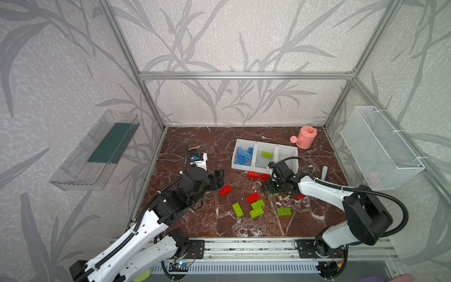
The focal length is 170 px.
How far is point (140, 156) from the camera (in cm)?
101.6
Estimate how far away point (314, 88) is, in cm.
105.5
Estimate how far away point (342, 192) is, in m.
0.499
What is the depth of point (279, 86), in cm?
104.4
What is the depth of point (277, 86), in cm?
104.2
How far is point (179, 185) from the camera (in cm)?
51.3
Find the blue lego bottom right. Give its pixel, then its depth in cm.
(242, 159), 99.5 cm
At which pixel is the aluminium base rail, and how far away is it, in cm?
(216, 250), 76.2 cm
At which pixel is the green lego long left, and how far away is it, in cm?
(236, 207), 85.7 cm
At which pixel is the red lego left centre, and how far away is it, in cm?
(224, 191), 90.5 cm
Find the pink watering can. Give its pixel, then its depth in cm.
(305, 140), 104.6 cm
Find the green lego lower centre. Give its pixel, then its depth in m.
(257, 211), 0.839 m
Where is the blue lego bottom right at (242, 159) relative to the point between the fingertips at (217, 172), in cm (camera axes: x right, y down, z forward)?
11.2, -2.6, 27.8
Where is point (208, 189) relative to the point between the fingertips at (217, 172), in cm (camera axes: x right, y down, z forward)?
-1.7, 4.0, -10.7
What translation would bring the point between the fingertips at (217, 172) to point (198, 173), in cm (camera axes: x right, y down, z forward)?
-3.3, -3.3, -20.1
